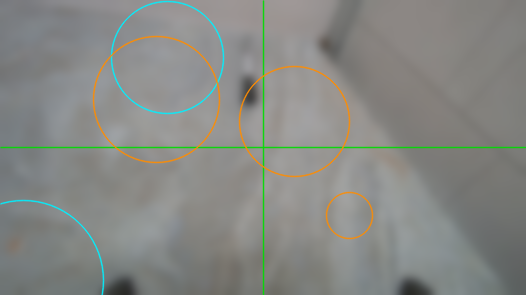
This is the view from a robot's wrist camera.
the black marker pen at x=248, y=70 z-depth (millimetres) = 329
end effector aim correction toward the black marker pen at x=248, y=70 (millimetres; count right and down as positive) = (-20, -4)
